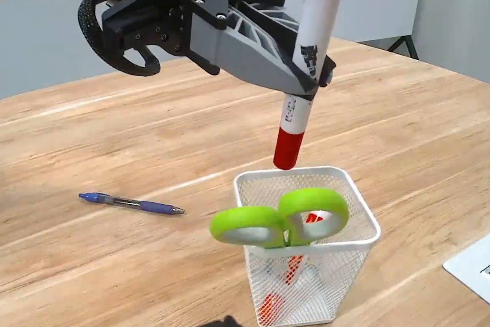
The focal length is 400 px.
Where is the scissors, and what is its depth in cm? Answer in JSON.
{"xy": [280, 219], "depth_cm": 21.6}
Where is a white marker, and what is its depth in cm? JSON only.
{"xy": [307, 53], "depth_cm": 21.0}
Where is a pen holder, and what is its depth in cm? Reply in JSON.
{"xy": [362, 250], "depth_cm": 27.1}
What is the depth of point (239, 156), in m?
0.574
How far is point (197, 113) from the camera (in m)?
0.691
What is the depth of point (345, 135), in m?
0.617
